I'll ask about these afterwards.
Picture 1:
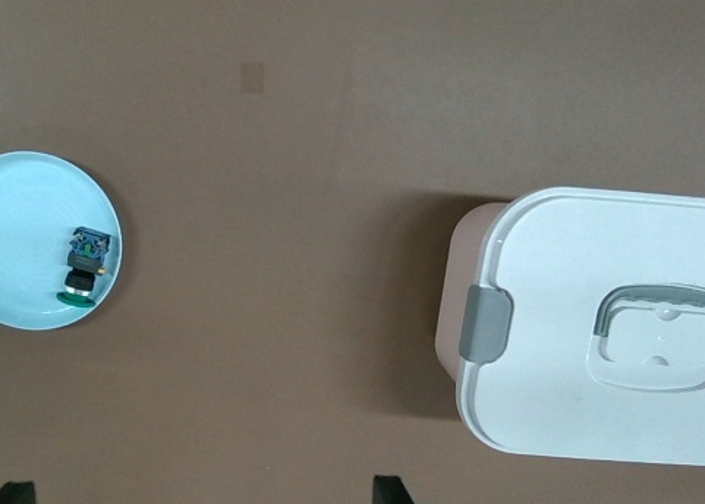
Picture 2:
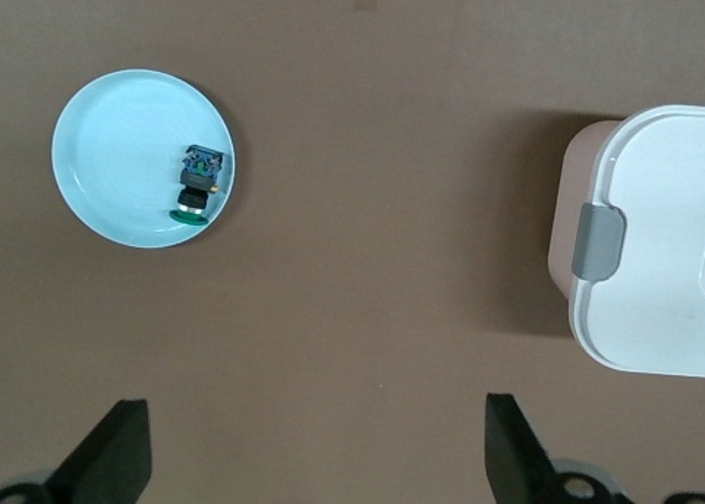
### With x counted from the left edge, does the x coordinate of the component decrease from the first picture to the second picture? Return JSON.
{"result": "no"}

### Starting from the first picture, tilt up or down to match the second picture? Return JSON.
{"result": "down"}

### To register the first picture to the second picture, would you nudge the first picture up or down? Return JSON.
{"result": "up"}

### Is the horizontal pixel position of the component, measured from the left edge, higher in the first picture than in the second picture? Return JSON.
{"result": "no"}

